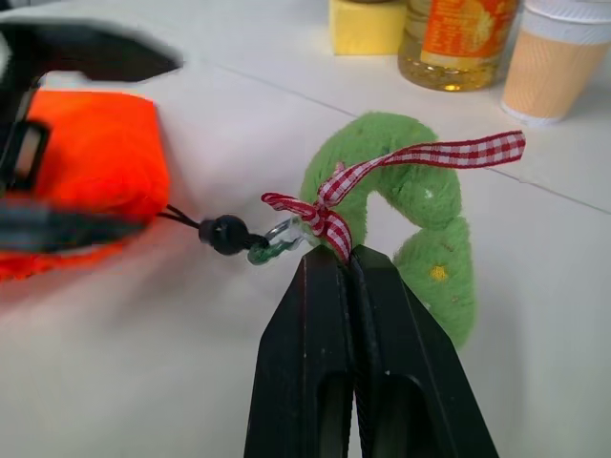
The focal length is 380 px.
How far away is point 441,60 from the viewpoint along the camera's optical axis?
35.4 centimetres

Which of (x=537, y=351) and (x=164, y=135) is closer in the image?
(x=537, y=351)

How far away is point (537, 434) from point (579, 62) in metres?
0.281

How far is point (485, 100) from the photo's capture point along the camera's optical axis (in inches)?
14.06

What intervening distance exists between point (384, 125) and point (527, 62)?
27.4cm

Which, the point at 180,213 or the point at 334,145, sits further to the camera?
the point at 180,213

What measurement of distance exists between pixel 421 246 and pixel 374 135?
0.113ft

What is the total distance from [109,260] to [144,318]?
5.1 cm

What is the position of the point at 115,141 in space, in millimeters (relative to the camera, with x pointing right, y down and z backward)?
(-122, -57, -244)

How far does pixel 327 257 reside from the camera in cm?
8.8

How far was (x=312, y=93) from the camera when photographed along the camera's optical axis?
1.223 ft

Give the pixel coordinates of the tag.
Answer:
(284, 235)

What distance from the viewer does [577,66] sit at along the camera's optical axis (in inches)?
11.53

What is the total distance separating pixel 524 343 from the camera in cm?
18.3

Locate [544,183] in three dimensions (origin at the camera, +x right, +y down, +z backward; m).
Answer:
(0.176, -0.033, -0.270)

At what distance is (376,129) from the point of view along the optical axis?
10.5cm

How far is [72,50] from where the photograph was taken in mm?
148

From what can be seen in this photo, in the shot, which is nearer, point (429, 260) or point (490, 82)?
point (429, 260)
